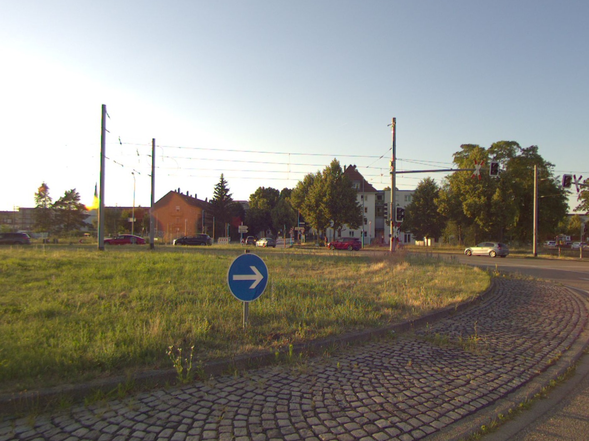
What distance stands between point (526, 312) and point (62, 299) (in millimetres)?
7769

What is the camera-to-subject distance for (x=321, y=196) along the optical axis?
5668 cm

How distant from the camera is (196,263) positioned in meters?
12.3

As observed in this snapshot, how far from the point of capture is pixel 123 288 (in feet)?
25.1

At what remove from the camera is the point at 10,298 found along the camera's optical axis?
6.22m

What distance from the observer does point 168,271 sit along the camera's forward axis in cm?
1022

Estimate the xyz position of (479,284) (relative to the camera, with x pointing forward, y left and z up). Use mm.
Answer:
(9877, -4471, -1505)

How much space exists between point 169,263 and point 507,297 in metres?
8.74

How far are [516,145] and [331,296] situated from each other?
53712 millimetres

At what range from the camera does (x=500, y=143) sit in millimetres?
50303

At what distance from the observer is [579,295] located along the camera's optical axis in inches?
389

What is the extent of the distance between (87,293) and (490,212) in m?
45.1

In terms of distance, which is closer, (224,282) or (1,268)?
(224,282)

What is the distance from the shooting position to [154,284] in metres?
8.11

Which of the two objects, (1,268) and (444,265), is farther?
(444,265)

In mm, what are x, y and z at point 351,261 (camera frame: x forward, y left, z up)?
(16698, -2323, -1600)

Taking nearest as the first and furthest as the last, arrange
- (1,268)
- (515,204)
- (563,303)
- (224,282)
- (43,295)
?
(224,282) < (43,295) < (563,303) < (1,268) < (515,204)

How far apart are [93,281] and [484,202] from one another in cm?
4524

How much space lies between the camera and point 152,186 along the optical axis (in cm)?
3341

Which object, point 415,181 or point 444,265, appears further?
point 415,181

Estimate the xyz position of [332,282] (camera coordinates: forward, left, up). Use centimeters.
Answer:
(953, -89, -140)

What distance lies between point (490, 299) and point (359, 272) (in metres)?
4.42

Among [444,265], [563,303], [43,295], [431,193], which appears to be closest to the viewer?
[43,295]
